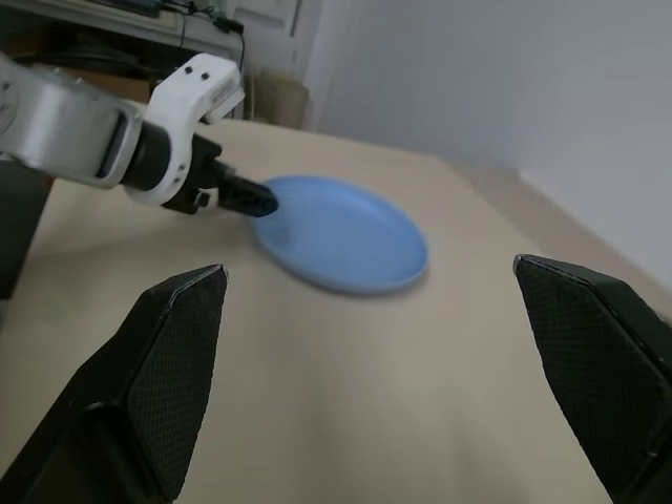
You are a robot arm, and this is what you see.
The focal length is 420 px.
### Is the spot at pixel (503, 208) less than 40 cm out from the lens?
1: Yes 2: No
2

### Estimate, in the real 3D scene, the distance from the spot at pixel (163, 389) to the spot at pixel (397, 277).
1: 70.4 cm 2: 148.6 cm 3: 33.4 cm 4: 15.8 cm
3

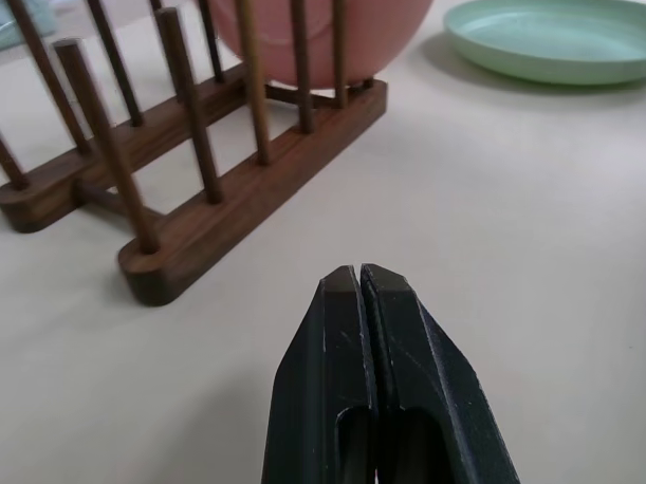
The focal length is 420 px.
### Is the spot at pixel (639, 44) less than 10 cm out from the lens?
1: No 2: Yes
1

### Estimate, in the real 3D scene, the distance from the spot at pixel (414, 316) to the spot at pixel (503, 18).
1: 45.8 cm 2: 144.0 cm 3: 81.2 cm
1

